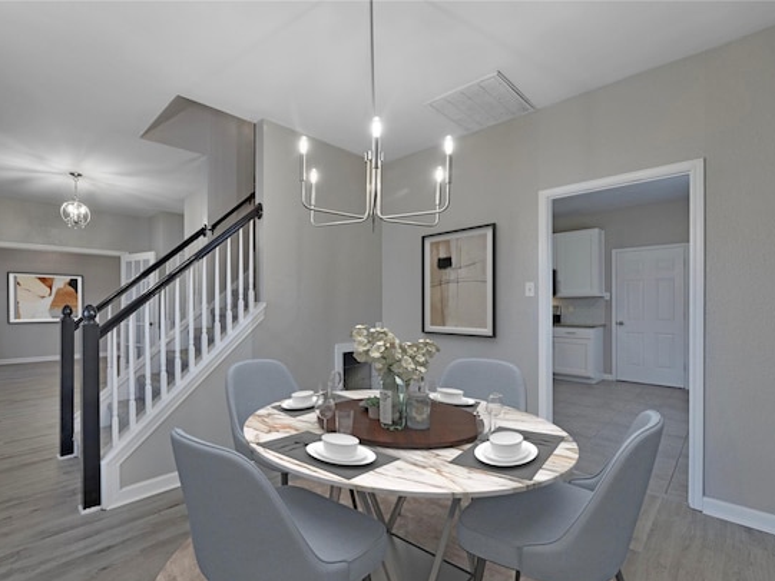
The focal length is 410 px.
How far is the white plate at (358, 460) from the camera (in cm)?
138.8
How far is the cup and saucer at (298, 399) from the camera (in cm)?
202.1
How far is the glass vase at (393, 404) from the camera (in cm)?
170.6
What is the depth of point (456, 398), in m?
2.062
